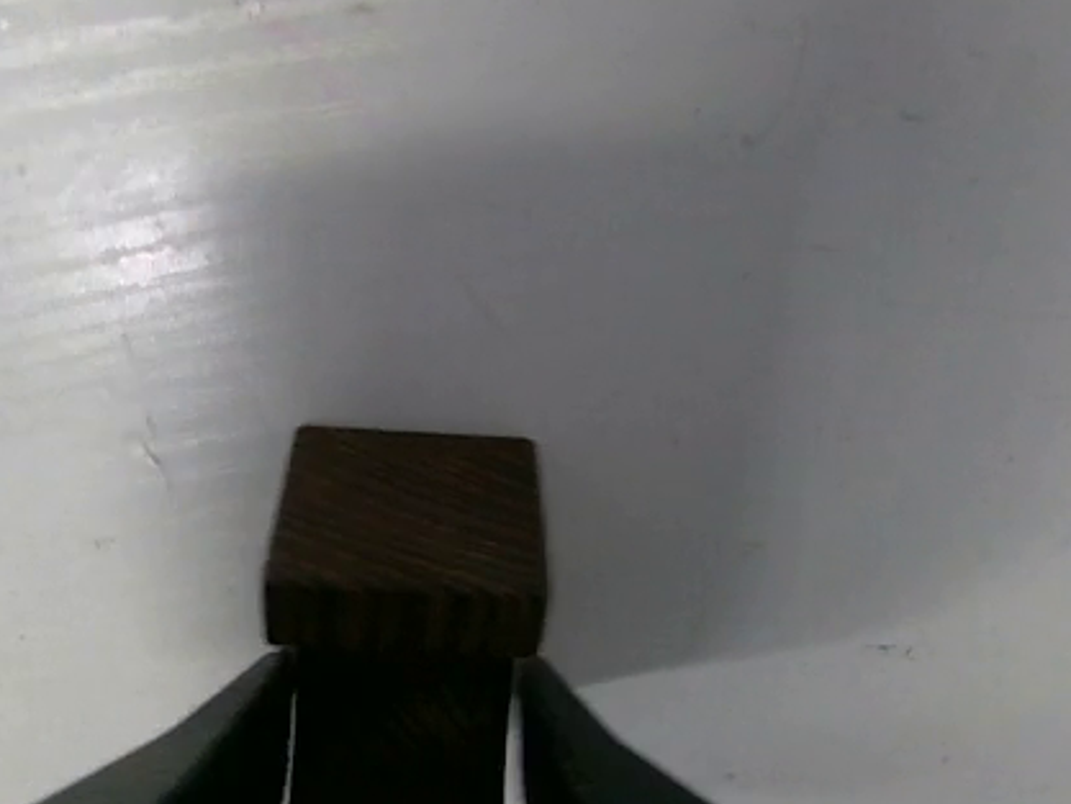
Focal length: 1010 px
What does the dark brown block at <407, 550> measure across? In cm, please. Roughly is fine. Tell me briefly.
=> It measures about 3 cm.
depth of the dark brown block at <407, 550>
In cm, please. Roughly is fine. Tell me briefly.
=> Its depth is about 11 cm.
